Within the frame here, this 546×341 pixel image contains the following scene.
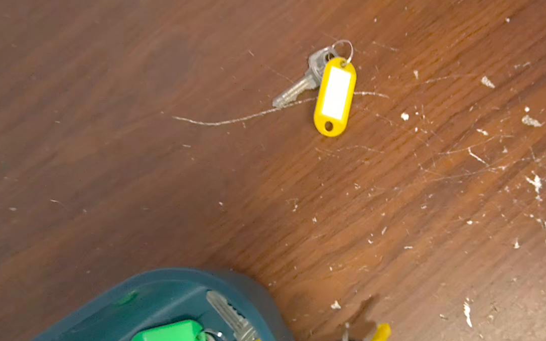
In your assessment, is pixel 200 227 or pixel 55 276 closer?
pixel 200 227

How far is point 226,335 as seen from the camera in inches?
8.59

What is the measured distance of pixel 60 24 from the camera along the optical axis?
260mm

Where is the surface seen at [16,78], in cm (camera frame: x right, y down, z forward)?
(-17.0, -6.0, 26.3)

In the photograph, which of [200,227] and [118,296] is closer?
[118,296]

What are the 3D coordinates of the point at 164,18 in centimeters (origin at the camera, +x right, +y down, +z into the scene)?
(-7.1, -9.8, 24.4)

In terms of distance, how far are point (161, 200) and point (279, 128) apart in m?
0.087

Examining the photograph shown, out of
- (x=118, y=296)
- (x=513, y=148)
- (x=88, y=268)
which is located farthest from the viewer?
(x=88, y=268)

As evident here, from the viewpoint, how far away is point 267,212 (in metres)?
0.218

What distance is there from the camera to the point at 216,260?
0.223 metres

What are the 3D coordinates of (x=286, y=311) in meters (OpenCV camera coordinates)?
(0.010, 0.080, 0.212)

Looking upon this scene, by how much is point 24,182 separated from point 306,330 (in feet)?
0.675

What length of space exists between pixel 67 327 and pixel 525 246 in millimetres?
243

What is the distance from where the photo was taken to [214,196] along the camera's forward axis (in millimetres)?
227

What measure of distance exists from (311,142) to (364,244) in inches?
2.69

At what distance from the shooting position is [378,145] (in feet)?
0.681

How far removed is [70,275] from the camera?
24.6 cm

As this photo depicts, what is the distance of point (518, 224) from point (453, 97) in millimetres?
84

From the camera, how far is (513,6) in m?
0.195

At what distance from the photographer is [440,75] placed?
202 millimetres

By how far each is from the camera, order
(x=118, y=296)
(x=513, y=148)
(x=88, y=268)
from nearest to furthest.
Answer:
(x=118, y=296) < (x=513, y=148) < (x=88, y=268)

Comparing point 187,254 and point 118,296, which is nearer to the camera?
point 118,296
